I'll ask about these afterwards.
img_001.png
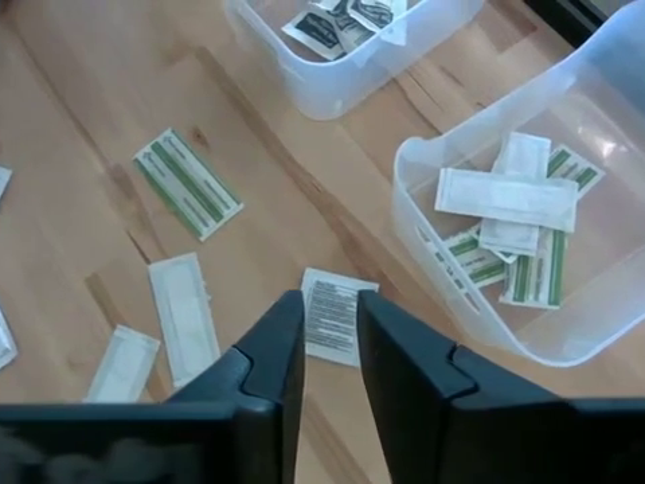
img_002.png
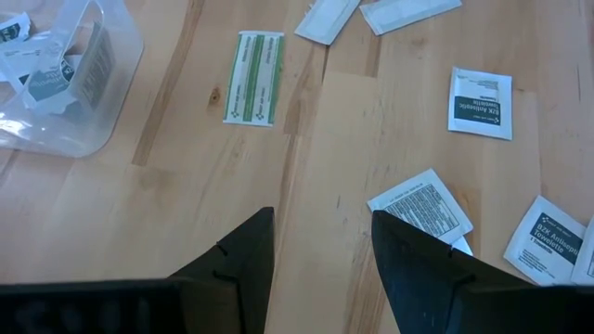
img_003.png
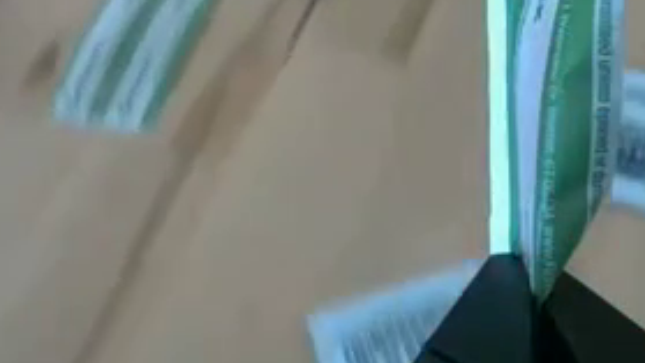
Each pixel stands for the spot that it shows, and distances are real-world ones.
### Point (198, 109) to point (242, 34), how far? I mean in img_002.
Approx. 8.0 cm

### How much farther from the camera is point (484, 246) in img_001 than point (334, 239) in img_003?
4.5 cm

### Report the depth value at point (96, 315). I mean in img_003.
Approx. 24.6 cm

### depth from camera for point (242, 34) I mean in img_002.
Approx. 26.2 cm

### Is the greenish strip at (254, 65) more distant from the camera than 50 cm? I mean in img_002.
No

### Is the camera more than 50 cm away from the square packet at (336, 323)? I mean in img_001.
No

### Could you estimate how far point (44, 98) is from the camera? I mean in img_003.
Approx. 29.2 cm

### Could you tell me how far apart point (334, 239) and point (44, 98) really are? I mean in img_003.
Approx. 12.1 cm

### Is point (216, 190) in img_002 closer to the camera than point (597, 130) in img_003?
No

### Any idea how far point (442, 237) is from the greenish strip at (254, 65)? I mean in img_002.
Approx. 19.7 cm

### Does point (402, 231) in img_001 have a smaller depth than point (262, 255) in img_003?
No

